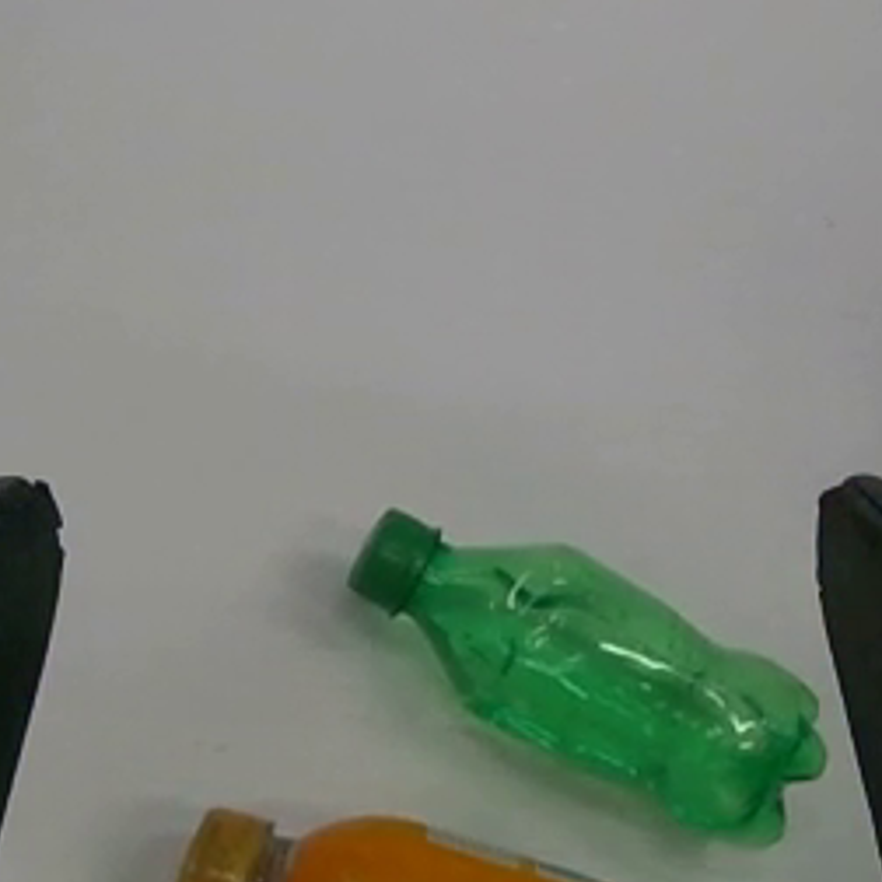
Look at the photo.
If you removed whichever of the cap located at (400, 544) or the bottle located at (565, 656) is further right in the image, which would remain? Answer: The cap
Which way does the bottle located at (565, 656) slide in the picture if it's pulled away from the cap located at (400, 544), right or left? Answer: Right
